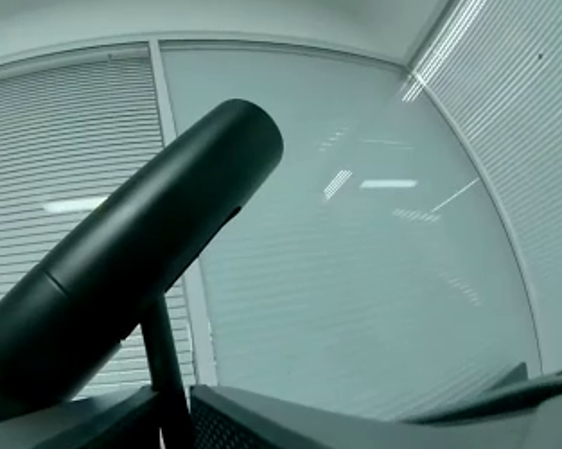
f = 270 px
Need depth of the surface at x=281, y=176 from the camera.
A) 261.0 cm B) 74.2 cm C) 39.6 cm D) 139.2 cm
B) 74.2 cm
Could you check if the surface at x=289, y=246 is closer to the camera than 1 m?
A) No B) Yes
B) Yes
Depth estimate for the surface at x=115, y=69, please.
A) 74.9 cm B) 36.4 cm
A) 74.9 cm
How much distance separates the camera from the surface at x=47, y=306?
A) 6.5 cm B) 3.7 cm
A) 6.5 cm
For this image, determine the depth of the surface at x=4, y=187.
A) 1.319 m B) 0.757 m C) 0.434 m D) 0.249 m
C) 0.434 m
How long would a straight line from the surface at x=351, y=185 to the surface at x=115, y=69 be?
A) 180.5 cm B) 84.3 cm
B) 84.3 cm
